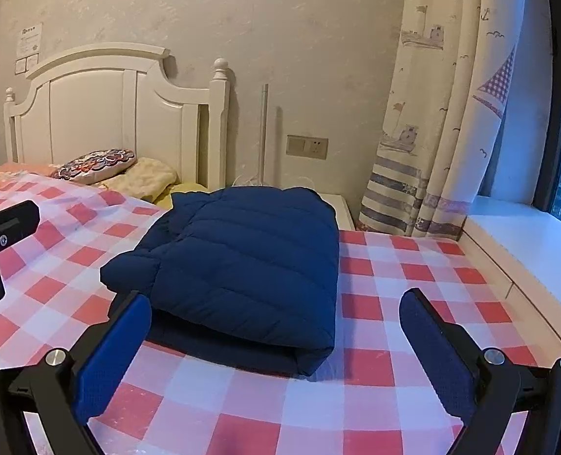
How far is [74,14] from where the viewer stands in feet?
3.42

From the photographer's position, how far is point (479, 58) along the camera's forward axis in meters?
0.44

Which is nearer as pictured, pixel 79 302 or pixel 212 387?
pixel 212 387

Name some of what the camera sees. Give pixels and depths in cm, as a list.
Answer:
- curtain [445, 82]: 65.7 cm

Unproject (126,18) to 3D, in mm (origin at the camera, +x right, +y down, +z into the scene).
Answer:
(-759, -1014, 1066)

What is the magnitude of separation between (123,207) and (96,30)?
120.9cm

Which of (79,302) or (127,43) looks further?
(127,43)

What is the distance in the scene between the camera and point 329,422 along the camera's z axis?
240 millimetres

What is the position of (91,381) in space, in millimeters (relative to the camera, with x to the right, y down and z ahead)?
(-52, 44, 63)

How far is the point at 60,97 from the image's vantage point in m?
1.19

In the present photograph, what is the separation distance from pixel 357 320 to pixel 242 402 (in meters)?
0.19

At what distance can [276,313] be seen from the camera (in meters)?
0.27

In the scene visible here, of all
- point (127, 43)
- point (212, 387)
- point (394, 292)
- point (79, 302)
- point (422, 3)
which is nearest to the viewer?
point (212, 387)

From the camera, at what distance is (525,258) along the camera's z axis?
0.41 meters

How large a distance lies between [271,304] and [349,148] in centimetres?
111.0

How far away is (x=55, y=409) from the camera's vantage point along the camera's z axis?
0.05m

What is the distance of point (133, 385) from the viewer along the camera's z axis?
0.823 ft

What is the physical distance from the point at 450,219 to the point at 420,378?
1.426 ft
